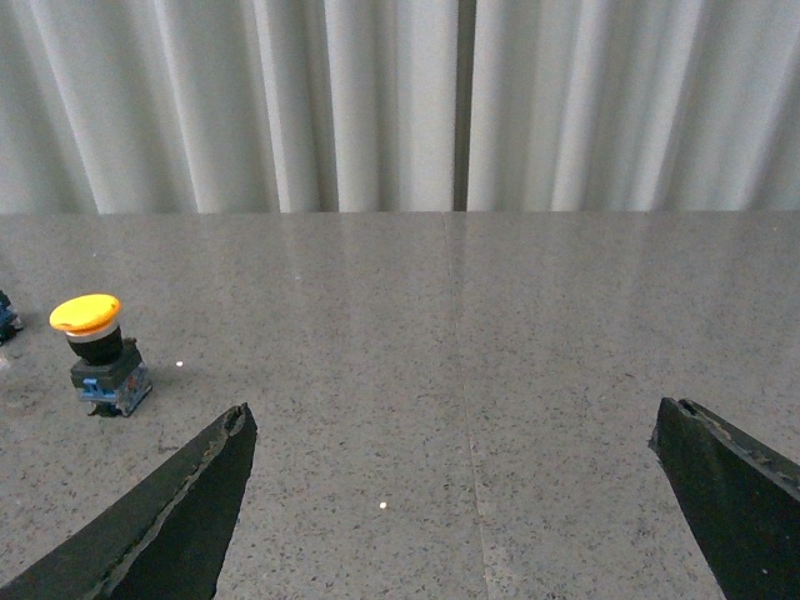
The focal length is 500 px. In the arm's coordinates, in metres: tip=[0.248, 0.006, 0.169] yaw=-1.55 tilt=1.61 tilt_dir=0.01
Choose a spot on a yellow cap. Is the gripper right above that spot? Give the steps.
Yellow cap: pixel (81, 315)
Where the gripper would land: below the image
Offset right in the image ~ -0.205 m
Offset up in the image ~ 0.186 m
Image right, in the arm's axes = (cos(yaw), sin(yaw)) = (cos(-1.55), sin(-1.55)) = (0.021, -1.000)
Image up, in the arm's axes = (-sin(yaw), cos(yaw)) = (1.000, 0.021)
Move = offset right * image right + offset up * image up = -0.205 * (0.021, -1.000) + 0.186 * (1.000, 0.021) = (0.182, 0.209) m
New position = tip + move = (0.248, 0.006) + (0.182, 0.209) = (0.430, 0.215) m
Length of the move = sqrt(0.182**2 + 0.209**2) = 0.277 m
Lined up (within 0.02 m)? 0.277 >= 0.02, so no
